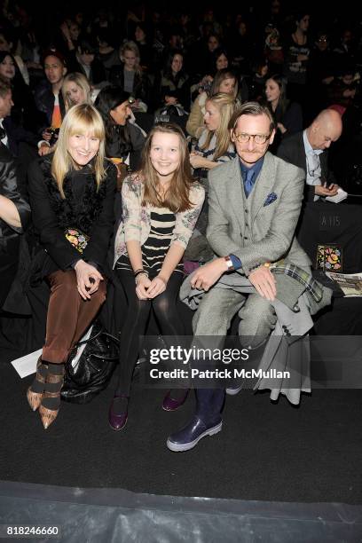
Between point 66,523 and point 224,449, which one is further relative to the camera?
point 224,449

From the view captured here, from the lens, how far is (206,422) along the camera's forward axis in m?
2.15

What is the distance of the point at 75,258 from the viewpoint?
2.32 metres

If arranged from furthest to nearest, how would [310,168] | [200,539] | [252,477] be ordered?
[310,168], [252,477], [200,539]

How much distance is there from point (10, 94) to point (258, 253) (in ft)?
6.37

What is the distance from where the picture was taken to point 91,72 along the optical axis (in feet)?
19.1

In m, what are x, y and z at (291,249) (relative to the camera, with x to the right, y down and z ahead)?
(0.61, -0.12, 2.46)

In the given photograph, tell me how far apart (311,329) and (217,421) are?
73cm

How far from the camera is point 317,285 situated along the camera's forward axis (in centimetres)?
227

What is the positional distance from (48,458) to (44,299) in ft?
2.89

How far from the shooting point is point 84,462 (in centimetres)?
199

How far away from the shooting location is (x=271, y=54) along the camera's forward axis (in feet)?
22.2

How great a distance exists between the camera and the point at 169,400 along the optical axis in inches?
93.5

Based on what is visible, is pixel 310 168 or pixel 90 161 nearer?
pixel 90 161

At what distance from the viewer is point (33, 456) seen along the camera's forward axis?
201 cm

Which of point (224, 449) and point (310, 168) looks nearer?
point (224, 449)

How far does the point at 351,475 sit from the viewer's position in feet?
6.52

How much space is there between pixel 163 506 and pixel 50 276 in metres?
1.24

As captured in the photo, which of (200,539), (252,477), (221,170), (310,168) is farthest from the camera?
(310,168)

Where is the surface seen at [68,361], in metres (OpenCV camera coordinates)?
(-0.58, 0.47, 2.32)

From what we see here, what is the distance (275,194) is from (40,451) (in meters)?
1.67

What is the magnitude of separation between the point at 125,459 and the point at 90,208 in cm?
130

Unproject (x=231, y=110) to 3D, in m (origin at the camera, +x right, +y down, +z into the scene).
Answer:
(0.37, -1.18, 3.29)
